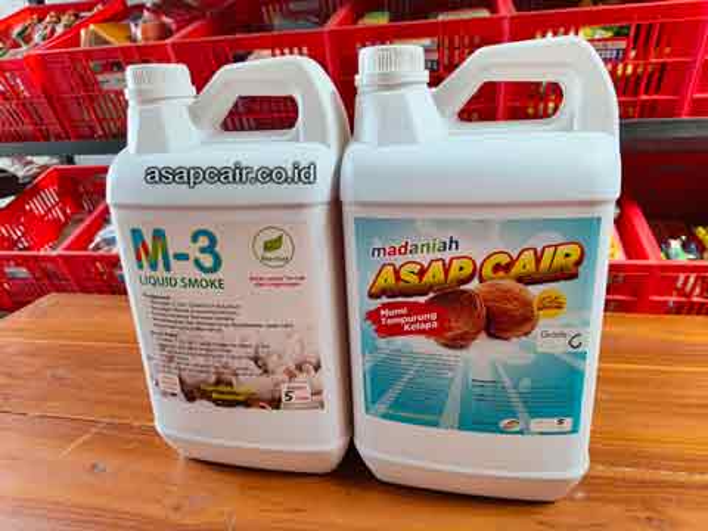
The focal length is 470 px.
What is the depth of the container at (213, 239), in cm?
39.2
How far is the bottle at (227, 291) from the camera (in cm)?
39.2
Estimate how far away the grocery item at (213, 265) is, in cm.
39.2
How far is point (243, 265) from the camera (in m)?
0.329
